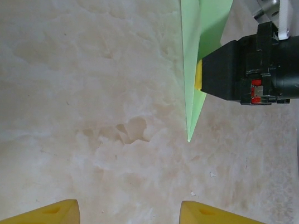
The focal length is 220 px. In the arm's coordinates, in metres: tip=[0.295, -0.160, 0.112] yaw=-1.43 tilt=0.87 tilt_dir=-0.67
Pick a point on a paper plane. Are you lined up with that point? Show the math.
Paper plane: at (192, 62)
Spot straight below the gripper: (45, 184)
Offset right in the image ≈ 0.161 m
Offset up in the image ≈ 0.135 m
Image right, in the arm's axes = (cos(yaw), sin(yaw)) = (cos(-1.43), sin(-1.43)) = (0.140, -0.990)
Image up, in the arm's axes = (-sin(yaw), cos(yaw)) = (0.990, 0.140)
Move = offset right * image right + offset up * image up = 0.161 * (0.140, -0.990) + 0.135 * (0.990, 0.140) = (0.156, -0.140) m
New position = tip + move = (0.295, -0.160) + (0.156, -0.140) = (0.451, -0.300) m
Length of the move = sqrt(0.156^2 + (-0.140)^2) = 0.210 m
Lined up (within 0.02 m)? 0.210 >= 0.02, so no
